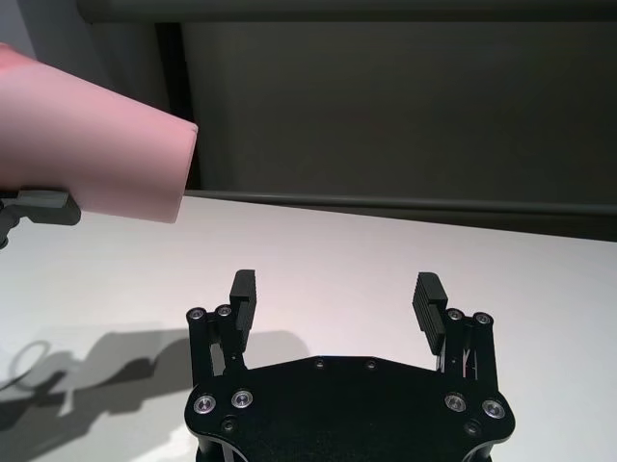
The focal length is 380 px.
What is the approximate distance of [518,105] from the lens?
0.802 meters

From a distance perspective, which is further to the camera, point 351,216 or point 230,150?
point 230,150

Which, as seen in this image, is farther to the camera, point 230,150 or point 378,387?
point 230,150

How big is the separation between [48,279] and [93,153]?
26.2 centimetres

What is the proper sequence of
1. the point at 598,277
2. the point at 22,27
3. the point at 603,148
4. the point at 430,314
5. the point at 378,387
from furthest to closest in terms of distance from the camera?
the point at 603,148 → the point at 22,27 → the point at 598,277 → the point at 430,314 → the point at 378,387

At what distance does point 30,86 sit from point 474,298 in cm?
33.3

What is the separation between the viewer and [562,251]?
39.4 centimetres

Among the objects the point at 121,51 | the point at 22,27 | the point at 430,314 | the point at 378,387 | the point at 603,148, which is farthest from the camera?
the point at 603,148

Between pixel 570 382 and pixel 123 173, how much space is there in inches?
11.87

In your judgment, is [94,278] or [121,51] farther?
[121,51]

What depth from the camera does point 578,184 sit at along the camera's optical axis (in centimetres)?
87.7

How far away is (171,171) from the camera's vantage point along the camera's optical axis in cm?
17.2

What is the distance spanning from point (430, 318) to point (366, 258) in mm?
234

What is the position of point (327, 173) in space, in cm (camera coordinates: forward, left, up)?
(93.6, -4.1, 15.2)

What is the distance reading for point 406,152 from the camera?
883mm

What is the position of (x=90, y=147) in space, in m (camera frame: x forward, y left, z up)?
(0.157, 0.092, 0.037)

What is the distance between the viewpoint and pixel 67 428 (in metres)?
0.229

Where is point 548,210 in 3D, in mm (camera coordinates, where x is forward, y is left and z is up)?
(746, -470, 50)

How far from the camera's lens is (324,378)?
0.365 ft

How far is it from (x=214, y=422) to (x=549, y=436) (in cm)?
22.1

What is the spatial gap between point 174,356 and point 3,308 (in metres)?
0.170

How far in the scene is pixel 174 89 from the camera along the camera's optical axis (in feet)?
2.961

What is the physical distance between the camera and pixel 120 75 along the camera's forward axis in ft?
2.355
